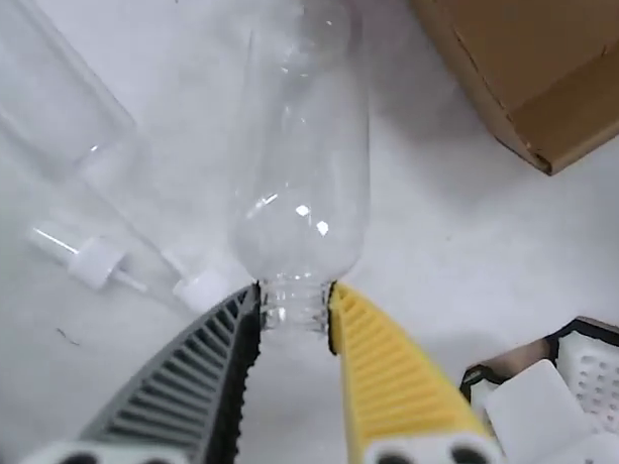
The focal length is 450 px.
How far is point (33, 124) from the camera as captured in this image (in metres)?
0.202

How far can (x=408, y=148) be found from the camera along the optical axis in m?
0.207

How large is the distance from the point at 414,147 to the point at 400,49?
4.2 centimetres

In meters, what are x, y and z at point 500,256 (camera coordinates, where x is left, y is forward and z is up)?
(-0.095, 0.227, -0.012)

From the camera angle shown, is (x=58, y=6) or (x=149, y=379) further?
(x=58, y=6)

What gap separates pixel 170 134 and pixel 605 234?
0.700 feet

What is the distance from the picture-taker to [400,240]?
0.224 m

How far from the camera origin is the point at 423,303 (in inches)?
9.32

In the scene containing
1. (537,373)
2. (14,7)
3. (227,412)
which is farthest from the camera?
(537,373)

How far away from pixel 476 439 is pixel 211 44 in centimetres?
17.4

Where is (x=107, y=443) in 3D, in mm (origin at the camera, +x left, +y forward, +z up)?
(34, 77, -36)

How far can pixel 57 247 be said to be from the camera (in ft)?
0.736

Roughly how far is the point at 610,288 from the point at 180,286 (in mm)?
221

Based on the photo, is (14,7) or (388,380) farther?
(14,7)

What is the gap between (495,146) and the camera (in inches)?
8.16

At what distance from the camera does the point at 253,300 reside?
0.408 feet

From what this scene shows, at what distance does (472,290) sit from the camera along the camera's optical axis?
0.234 meters

